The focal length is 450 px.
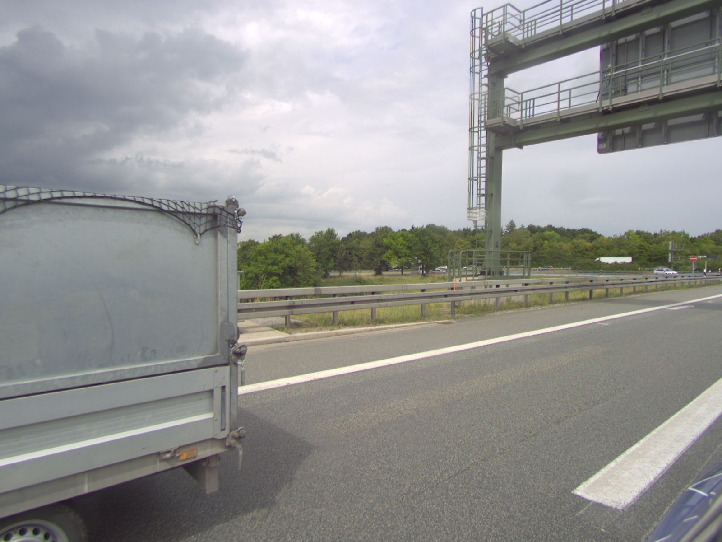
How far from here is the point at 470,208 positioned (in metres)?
17.4

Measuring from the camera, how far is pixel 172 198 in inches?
83.4

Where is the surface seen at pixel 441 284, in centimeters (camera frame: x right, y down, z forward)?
(235, 39, 1327)

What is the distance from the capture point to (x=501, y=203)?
59.9ft

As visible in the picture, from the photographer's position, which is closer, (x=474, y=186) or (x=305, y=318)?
(x=305, y=318)

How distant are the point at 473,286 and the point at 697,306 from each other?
7.75 m

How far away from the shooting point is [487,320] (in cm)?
1209

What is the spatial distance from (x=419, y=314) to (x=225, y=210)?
10988mm

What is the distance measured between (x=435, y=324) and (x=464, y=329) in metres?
1.05

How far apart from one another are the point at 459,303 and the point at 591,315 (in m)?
4.59

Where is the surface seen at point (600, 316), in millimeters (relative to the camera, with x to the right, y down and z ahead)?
(6653, 1230, 12758)

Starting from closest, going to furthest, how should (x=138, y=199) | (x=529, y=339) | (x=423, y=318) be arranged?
(x=138, y=199), (x=529, y=339), (x=423, y=318)

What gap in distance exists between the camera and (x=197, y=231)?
224 cm

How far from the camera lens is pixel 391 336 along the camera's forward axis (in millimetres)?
9312

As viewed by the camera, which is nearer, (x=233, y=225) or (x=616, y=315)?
(x=233, y=225)

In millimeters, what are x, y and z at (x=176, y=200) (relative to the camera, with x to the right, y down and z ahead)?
(-898, -328, 2138)

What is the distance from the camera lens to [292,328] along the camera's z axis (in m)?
9.56

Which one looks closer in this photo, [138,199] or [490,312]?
[138,199]

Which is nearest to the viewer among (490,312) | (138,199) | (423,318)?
(138,199)

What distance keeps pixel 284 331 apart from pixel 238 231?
22.6 feet

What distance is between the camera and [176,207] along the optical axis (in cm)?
216

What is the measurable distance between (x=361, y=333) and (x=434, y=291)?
12.0 feet

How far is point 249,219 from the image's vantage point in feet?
7.97
